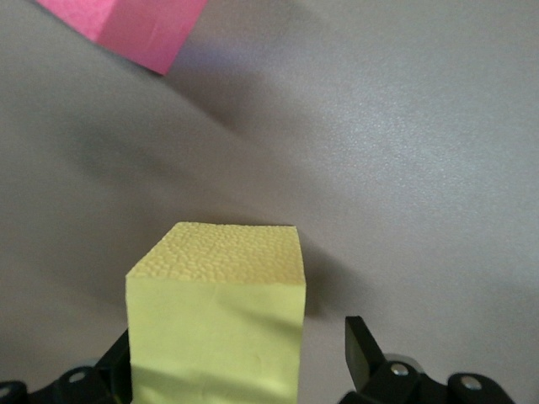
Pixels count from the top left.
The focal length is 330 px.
Input: On a slide of this picture viewed from its reverse side, which way from the yellow block located at (221, 320) is the pink block located at (138, 25), right or left?
Output: right
Input: After a left-right flip of the picture, where would the pink block located at (138, 25) sit relative to the yellow block located at (221, 320): left or right?
Output: right
